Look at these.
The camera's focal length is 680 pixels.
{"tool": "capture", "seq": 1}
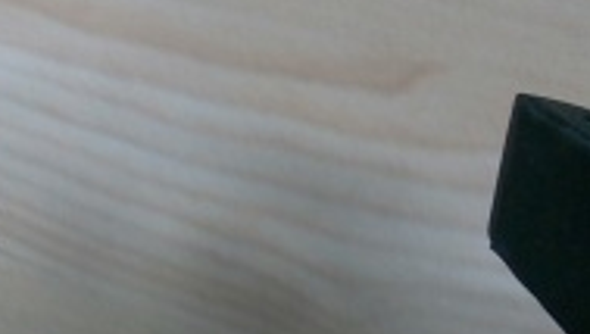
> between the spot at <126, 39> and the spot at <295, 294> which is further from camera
the spot at <126, 39>
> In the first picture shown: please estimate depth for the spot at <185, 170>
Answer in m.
0.169 m
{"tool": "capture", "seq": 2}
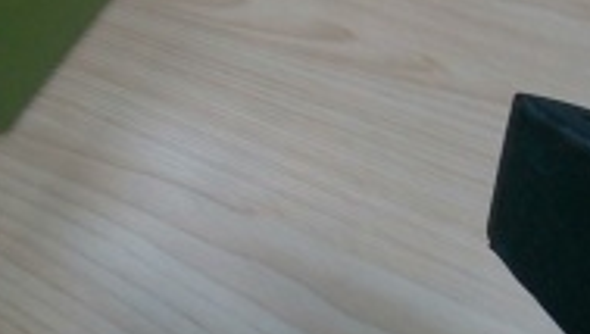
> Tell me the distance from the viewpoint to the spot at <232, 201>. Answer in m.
0.240 m
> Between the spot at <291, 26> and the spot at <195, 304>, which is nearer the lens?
the spot at <195, 304>
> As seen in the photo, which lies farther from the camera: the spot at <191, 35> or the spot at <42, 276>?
the spot at <191, 35>
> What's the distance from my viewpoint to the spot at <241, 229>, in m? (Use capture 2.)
0.235 m
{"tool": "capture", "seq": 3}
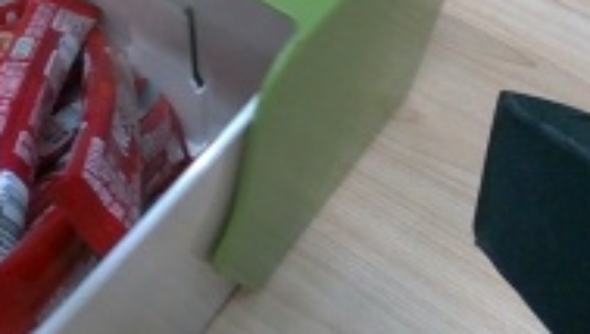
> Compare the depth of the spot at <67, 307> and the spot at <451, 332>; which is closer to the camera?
the spot at <67, 307>
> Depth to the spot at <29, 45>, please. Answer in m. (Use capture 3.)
0.198 m
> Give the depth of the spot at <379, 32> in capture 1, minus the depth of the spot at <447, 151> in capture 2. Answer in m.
-0.066 m
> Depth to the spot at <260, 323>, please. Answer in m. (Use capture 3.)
0.240 m
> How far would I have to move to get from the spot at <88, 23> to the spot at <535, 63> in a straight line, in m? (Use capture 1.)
0.124 m
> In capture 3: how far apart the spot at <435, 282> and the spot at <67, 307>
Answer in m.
0.168 m
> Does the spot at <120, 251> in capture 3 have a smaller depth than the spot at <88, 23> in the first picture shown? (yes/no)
yes
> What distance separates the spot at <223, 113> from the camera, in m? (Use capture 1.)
0.178 m
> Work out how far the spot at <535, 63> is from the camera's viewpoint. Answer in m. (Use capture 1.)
0.198 m
